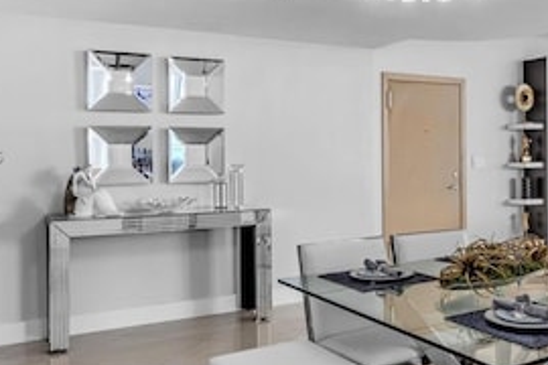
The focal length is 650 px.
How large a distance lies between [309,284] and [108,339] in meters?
2.32

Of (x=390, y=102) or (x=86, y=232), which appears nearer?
(x=86, y=232)

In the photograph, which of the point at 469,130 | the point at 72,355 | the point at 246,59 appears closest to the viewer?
the point at 72,355

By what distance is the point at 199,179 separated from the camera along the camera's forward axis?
5.09 meters

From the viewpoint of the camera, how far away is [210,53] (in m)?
5.09

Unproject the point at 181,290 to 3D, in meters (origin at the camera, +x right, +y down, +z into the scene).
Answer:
(-0.66, 0.81, 5.14)

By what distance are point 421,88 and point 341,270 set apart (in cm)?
324

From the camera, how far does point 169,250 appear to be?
5087 millimetres

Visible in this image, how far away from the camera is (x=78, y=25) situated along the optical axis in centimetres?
475

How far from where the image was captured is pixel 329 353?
98.8 inches

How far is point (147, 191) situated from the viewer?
5006 millimetres

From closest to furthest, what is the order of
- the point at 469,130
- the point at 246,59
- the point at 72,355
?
the point at 72,355 < the point at 246,59 < the point at 469,130

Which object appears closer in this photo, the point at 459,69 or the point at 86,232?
the point at 86,232

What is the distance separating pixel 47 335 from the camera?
4.67 metres

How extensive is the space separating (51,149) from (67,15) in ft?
2.95

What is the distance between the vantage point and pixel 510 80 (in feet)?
20.9

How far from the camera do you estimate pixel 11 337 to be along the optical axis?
4693mm

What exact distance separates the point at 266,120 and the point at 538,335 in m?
3.62

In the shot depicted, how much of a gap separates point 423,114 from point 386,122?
1.46 feet

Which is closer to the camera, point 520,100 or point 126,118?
point 126,118

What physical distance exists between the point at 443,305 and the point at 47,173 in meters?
3.24

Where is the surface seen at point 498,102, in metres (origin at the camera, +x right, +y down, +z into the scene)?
(2.26, -0.81, 6.31)

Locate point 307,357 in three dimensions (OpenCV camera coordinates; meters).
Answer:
(0.13, 0.65, 2.46)
